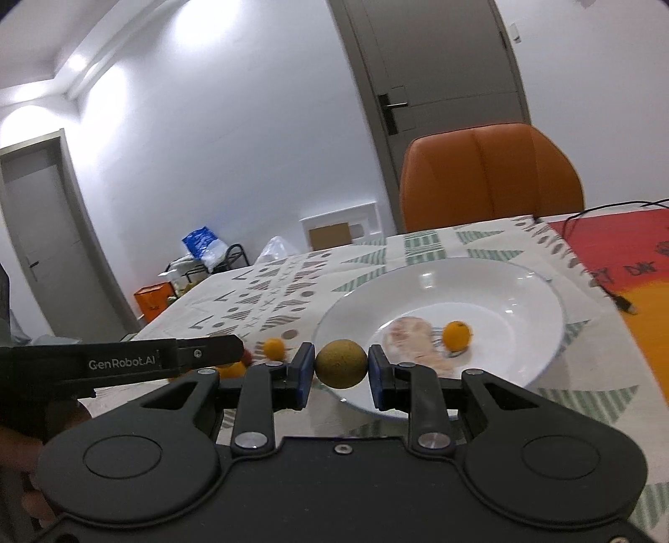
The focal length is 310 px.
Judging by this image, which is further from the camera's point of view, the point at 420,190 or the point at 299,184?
the point at 299,184

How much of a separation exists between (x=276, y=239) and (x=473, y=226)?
1.457 m

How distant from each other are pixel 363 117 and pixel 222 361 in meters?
1.651

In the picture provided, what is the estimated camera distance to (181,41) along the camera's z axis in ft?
4.726

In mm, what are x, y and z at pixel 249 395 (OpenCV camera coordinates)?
(-24, 31, 74)

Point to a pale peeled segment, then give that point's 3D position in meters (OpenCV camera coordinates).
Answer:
(412,338), at (0.057, 0.052, 0.251)

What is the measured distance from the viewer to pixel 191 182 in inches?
74.62

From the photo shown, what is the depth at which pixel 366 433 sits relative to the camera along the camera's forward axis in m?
0.199

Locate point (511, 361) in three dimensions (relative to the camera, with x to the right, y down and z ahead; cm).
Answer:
(12.6, 6.4, 20.4)

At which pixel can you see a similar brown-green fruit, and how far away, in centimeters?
[340, 361], 12.0 centimeters

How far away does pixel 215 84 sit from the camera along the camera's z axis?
1559mm

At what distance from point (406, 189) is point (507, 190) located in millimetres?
271

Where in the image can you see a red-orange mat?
(619, 258)

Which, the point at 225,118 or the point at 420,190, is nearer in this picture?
the point at 420,190

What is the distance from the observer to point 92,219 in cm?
205.5

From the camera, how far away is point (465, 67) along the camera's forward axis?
1279 mm

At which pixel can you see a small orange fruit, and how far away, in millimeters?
[457, 335], 234 millimeters

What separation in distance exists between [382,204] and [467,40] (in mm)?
1077

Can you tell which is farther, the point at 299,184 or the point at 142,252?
the point at 142,252

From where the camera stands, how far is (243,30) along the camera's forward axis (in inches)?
54.15

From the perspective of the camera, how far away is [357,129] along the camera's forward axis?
5.116 ft
